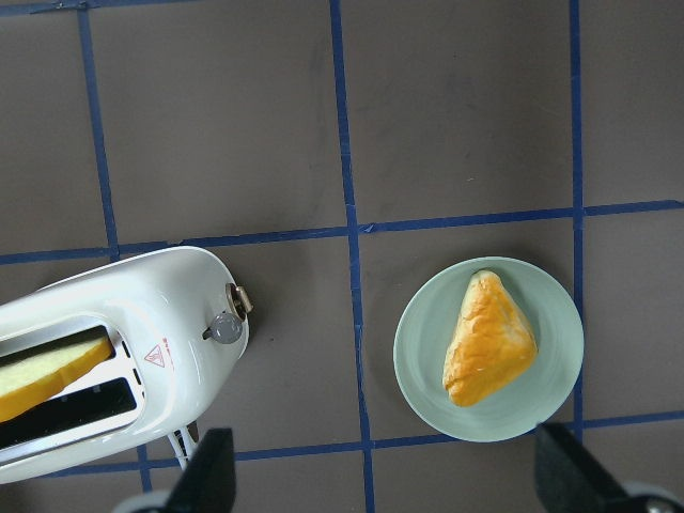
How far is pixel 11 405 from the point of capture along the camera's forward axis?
284mm

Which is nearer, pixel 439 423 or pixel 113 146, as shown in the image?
pixel 113 146

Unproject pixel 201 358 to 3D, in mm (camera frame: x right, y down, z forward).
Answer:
(-107, 76, 371)

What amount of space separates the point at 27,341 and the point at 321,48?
0.362 m

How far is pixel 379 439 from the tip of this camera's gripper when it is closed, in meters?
0.420

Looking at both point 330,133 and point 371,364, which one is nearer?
point 330,133

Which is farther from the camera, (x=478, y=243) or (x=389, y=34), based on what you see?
(x=478, y=243)

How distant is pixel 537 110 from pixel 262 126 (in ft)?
0.916

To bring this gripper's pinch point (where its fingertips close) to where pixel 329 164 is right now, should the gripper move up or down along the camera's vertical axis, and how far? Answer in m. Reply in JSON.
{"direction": "up", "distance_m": 0.152}

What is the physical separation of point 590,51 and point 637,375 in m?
0.352

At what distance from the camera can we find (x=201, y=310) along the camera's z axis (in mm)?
394

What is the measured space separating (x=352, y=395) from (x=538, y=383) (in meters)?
0.204

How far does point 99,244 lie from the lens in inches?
20.06

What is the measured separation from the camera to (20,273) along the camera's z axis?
0.511 m

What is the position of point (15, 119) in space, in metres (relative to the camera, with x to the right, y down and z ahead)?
(-0.325, -0.136, 0.489)

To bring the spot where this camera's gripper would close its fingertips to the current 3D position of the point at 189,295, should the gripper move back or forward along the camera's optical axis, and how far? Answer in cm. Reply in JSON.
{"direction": "forward", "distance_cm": 23.0}

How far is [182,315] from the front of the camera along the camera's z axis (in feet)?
1.206

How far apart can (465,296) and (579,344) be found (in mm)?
135

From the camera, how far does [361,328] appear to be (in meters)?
0.534

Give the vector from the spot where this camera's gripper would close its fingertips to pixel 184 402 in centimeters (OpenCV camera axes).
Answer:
(-13.0, 5.0, 20.7)

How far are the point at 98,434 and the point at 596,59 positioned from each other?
56.6cm

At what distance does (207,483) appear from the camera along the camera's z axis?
11.8 cm

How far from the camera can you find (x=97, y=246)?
51.0 centimetres

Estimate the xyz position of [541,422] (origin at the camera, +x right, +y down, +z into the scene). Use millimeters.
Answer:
(213, 180, 537)

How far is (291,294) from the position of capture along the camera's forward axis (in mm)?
525
